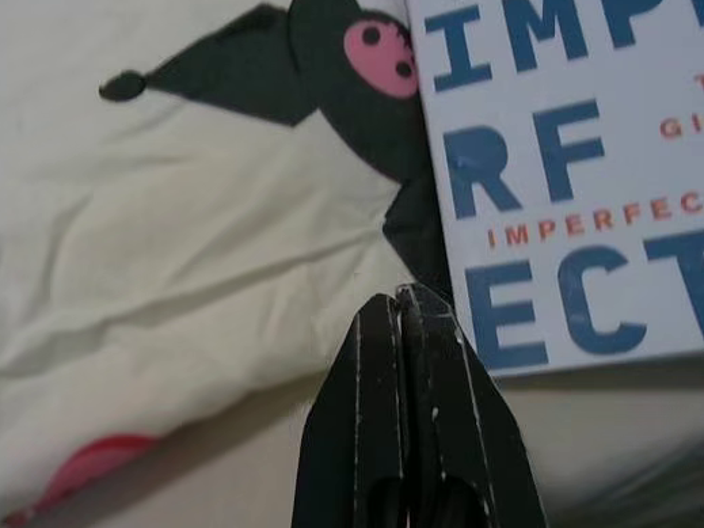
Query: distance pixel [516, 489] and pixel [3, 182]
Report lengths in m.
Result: approx 0.212 meters
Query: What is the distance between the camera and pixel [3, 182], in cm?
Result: Estimated at 20.7 centimeters.
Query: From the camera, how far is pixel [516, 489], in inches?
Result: Depth: 2.6 inches.
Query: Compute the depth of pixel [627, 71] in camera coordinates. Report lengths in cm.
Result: Looks like 21.5 centimeters.
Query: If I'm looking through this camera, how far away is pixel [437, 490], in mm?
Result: The camera is 67 millimeters from pixel [437, 490].
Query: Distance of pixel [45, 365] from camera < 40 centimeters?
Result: yes
